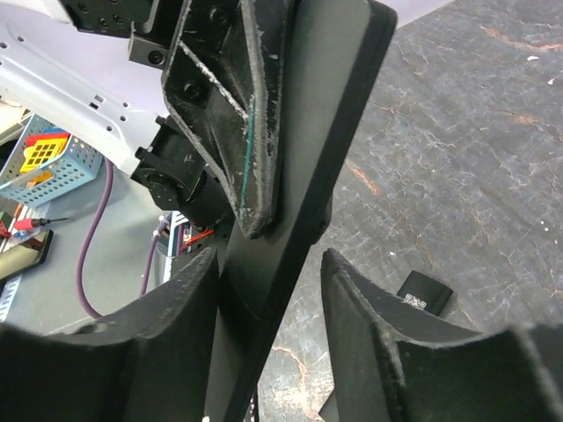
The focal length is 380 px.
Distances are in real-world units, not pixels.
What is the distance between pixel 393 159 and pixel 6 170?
0.749 meters

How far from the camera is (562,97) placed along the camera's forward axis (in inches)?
15.52

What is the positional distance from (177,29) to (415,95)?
1.361 feet

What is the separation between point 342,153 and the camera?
10.2 centimetres

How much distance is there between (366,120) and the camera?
0.504m

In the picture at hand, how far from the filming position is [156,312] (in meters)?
0.084

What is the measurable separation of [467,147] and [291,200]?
1.205 feet

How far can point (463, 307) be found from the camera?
1.066 ft

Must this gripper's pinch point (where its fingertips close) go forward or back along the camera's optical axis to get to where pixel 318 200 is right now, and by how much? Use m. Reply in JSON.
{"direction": "back", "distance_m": 0.044}

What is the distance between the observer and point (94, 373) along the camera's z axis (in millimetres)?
49

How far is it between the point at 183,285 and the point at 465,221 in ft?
1.092

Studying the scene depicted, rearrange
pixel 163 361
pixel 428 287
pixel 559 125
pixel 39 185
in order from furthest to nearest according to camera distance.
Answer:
pixel 39 185, pixel 559 125, pixel 428 287, pixel 163 361

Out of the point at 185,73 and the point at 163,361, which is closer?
the point at 163,361

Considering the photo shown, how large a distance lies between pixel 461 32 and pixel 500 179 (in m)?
0.258

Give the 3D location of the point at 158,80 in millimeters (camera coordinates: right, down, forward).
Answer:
(-227, -242, 699)

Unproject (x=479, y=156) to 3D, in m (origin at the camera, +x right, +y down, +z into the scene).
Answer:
(0.207, -0.057, 0.399)

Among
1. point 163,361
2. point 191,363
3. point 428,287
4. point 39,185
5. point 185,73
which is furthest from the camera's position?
point 39,185

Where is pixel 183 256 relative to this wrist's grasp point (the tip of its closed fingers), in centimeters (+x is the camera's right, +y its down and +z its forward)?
(-12.8, 4.4, 36.0)

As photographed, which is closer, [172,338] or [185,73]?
[172,338]

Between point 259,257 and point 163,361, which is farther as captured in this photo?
point 259,257

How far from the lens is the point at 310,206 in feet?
0.347

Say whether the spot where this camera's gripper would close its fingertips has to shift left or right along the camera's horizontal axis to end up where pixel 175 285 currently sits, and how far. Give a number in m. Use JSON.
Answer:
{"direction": "left", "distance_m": 0.024}

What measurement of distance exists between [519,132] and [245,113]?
0.377 m

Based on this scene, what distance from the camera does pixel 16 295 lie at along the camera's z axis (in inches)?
25.64

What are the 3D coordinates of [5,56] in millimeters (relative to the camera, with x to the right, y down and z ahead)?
(-257, -144, 346)

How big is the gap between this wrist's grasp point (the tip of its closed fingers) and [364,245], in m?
0.269

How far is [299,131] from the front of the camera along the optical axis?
0.352ft
